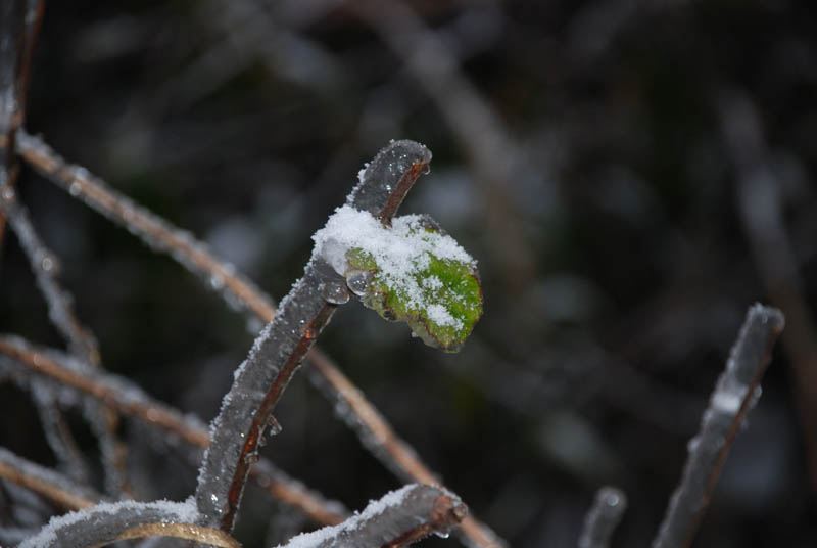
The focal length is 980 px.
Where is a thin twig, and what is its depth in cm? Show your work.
Position in the image: (291, 344)
Edges: (199, 509), (404, 141)
Apparent span = √((404 - 199)² + (509 - 141)²) = 421 px
Physical span ≈ 8.0 cm
Distance = focal length × physical span / apparent span = 980 × 8.0 / 421 = 18.6 cm
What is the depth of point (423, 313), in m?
0.18
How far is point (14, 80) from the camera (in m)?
0.24
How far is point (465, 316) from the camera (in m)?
0.18
